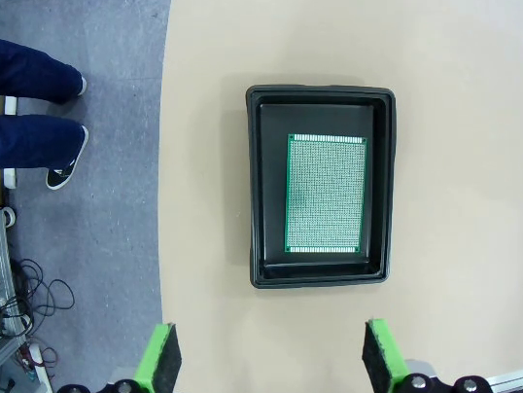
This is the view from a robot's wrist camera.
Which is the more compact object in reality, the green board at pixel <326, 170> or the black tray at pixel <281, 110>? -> green board
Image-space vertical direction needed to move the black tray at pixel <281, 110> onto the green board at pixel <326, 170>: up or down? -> down
